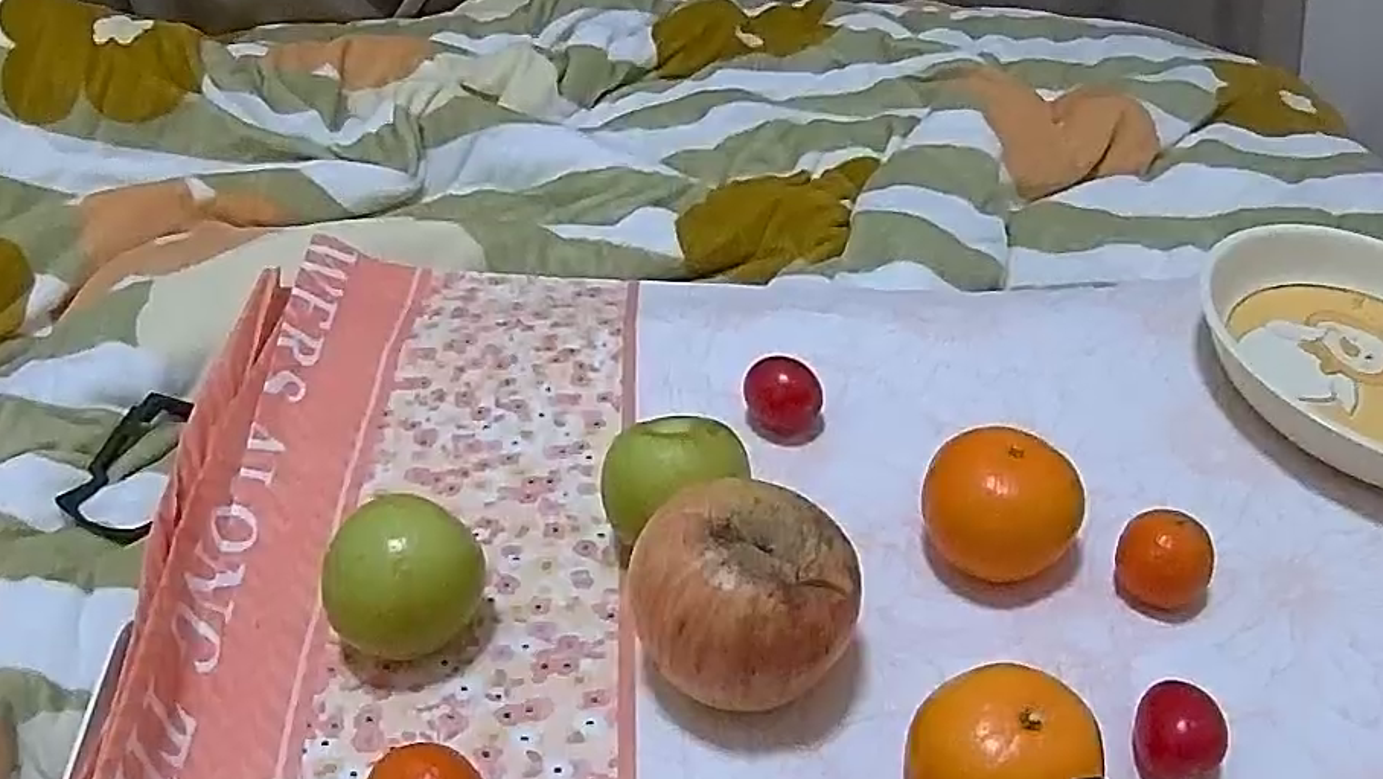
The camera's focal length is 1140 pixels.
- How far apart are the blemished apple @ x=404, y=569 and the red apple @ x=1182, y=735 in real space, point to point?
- 24.9 cm.
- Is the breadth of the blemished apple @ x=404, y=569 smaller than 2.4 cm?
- No.
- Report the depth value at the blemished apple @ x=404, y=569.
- 35.6 cm.
